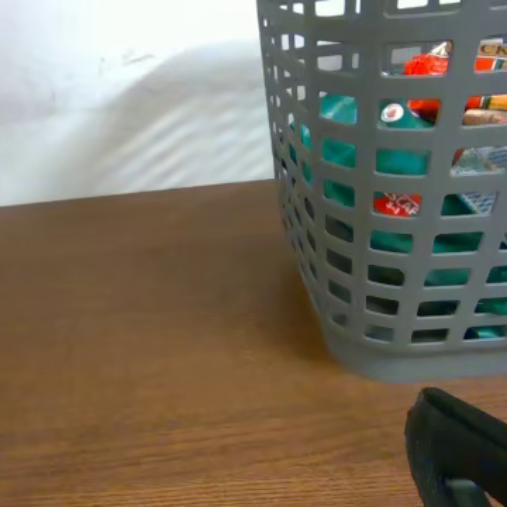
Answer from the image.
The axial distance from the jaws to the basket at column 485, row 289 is 144 millimetres.
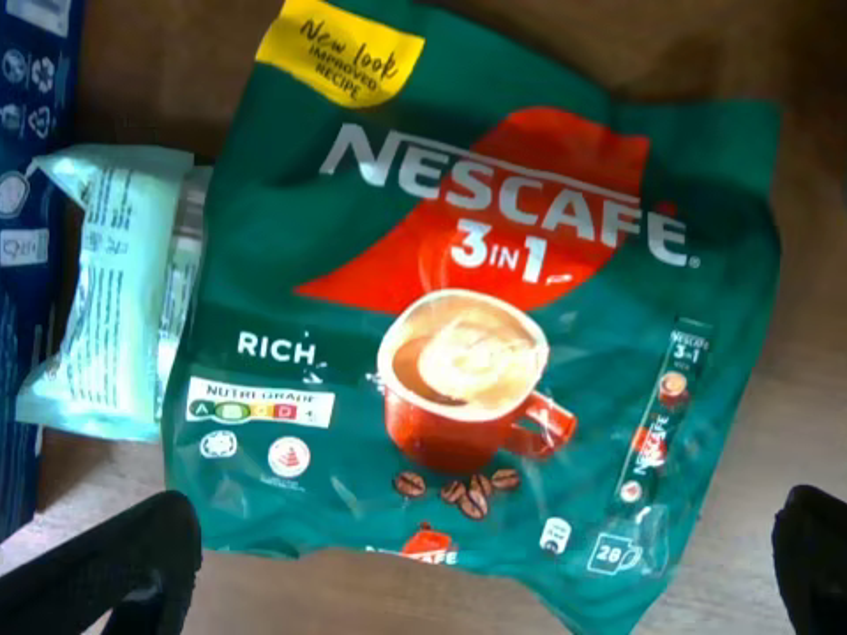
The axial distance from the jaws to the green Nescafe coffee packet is 104 millimetres.
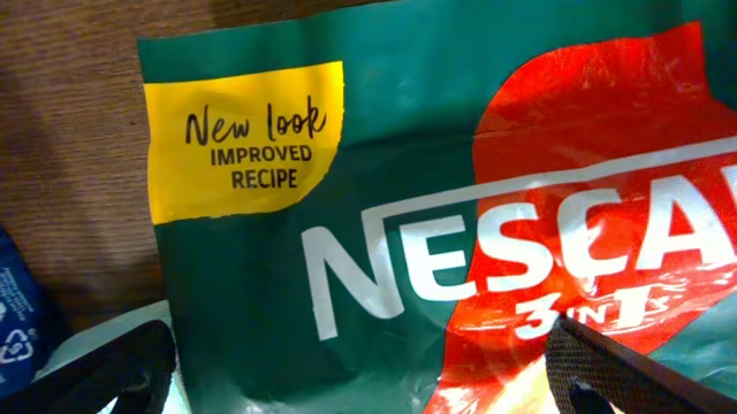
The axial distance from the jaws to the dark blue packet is 31 millimetres.
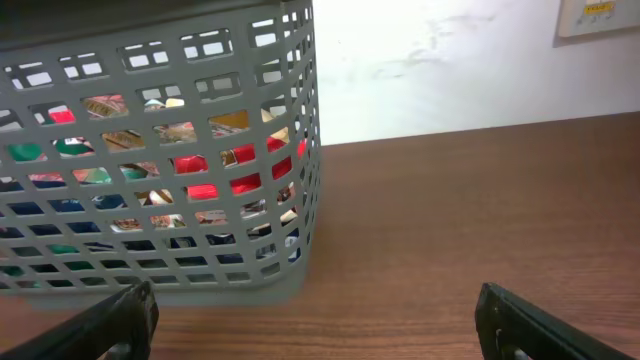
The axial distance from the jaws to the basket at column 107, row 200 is 139 millimetres.
